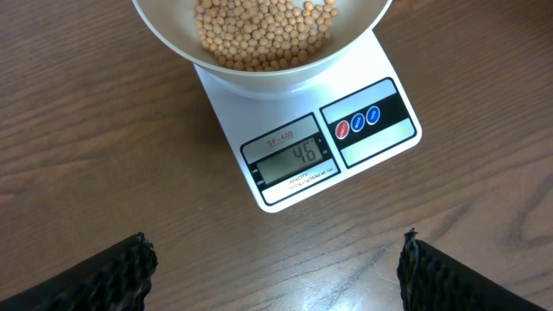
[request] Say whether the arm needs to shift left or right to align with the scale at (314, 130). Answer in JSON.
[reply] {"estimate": "right"}
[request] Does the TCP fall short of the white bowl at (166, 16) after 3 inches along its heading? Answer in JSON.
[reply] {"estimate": true}
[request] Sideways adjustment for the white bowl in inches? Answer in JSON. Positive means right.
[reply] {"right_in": -3}
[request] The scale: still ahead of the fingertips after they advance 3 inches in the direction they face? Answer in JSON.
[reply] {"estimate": true}
